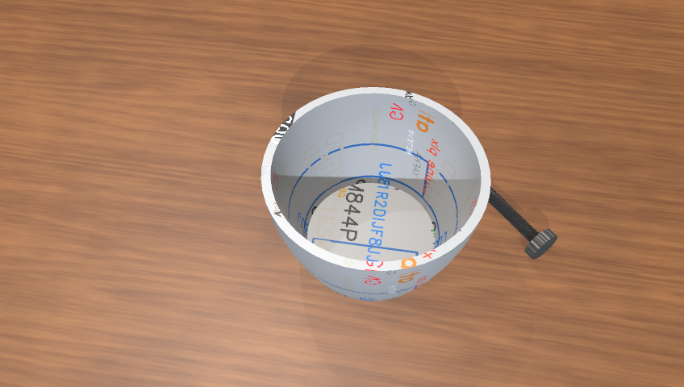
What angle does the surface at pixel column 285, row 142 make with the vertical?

about 5°

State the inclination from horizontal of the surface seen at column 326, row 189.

about 70°

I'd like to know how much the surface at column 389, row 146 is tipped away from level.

about 74°

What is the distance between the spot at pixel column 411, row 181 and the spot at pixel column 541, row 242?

about 3.3 inches

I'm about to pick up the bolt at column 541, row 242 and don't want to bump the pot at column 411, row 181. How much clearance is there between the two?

about 1.0 inches

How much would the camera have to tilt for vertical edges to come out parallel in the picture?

about 55°

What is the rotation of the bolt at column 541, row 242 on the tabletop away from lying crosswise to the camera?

about 55°

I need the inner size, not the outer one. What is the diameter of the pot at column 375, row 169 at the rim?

about 4.2 inches

